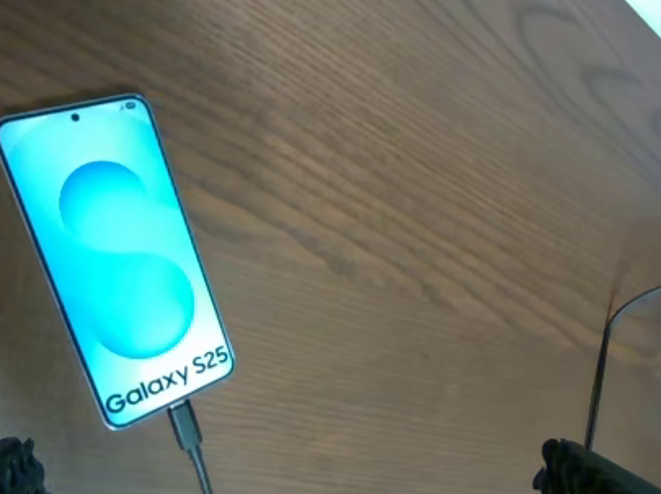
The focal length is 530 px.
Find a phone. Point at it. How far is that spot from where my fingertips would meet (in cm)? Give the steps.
Where the fingertips would meet: pixel (294, 470), depth ≈ 9.5 cm
Phone: pixel (79, 150), depth ≈ 23.5 cm
Forward = object depth − fingertip depth = 23.5 − 9.5 = 14.0 cm
Right of the fingertips ≈ -9.7 cm
Down from the fingertips ≈ -9.3 cm
Total distance = √(forward² + right² + down²) = √(14.0² + (-9.7)² + (-9.3)²) = 19.4 cm
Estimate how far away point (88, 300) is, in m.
0.238
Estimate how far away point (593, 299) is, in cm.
49.0
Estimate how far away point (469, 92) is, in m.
0.395
